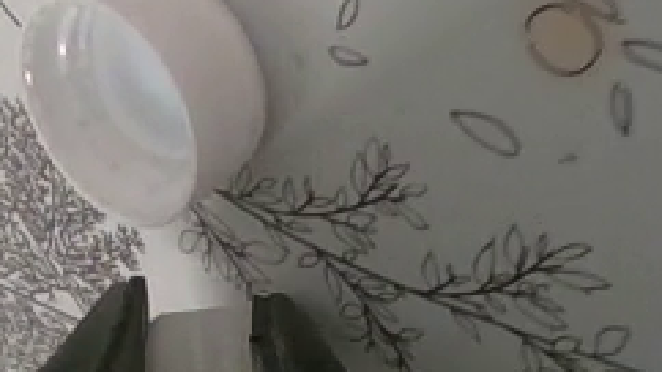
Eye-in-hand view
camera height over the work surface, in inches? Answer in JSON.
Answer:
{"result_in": 3.6}
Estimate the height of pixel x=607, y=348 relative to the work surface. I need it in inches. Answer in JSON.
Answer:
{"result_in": 0.0}
